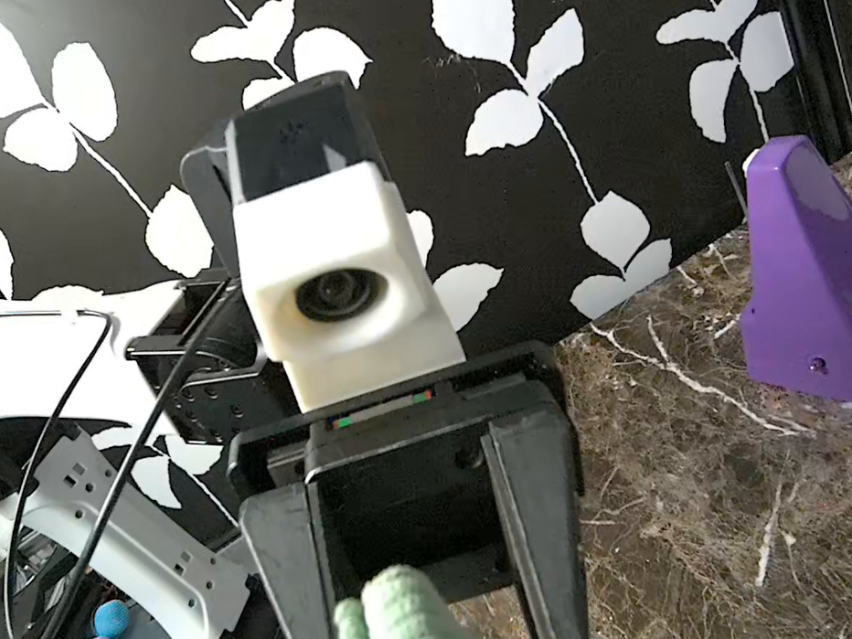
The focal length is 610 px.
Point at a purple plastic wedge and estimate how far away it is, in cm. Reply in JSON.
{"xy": [832, 324], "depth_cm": 46.4}
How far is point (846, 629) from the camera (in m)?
0.390
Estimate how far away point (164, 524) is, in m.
0.499
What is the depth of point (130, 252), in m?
0.713
